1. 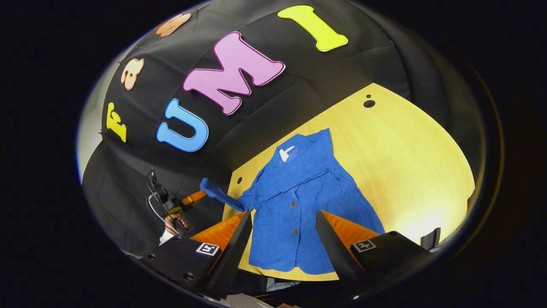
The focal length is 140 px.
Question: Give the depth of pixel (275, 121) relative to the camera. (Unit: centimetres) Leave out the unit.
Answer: 66.4

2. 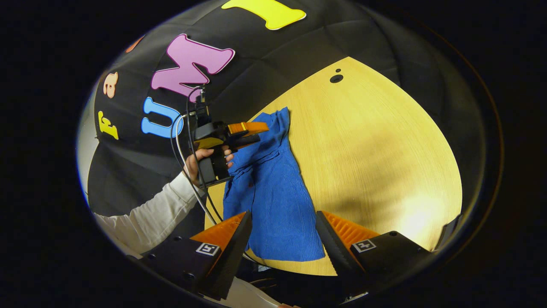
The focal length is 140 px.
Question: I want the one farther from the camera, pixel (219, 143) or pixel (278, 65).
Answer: pixel (278, 65)

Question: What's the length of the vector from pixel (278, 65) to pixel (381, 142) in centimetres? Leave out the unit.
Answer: 47.9

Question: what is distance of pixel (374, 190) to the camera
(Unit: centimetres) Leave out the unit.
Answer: 20.4

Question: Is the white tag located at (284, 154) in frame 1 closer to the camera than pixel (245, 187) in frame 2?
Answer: no

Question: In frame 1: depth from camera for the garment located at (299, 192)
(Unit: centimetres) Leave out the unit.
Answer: 46.4

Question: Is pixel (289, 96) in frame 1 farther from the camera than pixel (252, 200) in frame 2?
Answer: yes

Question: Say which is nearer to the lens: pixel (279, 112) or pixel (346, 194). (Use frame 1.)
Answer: pixel (346, 194)

